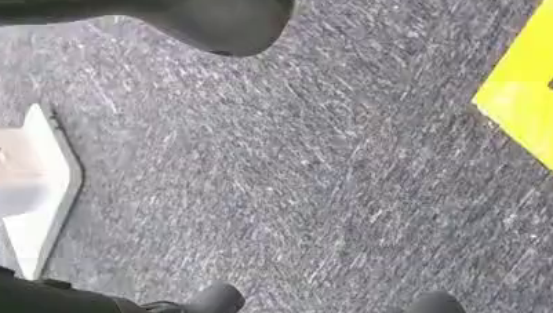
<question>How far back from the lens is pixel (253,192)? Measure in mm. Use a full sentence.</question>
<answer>The range from the camera to pixel (253,192) is 909 millimeters.</answer>
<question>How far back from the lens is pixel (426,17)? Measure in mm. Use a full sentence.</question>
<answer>The range from the camera to pixel (426,17) is 713 millimeters.</answer>
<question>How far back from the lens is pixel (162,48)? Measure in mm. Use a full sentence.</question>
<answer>The range from the camera to pixel (162,48) is 1104 millimeters.</answer>
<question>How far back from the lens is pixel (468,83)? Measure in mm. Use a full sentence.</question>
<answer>The range from the camera to pixel (468,83) is 667 millimeters.</answer>
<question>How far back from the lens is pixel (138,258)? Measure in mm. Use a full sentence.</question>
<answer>The range from the camera to pixel (138,258) is 1134 millimeters.</answer>
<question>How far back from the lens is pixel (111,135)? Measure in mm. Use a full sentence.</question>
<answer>The range from the camera to pixel (111,135) is 1221 millimeters.</answer>
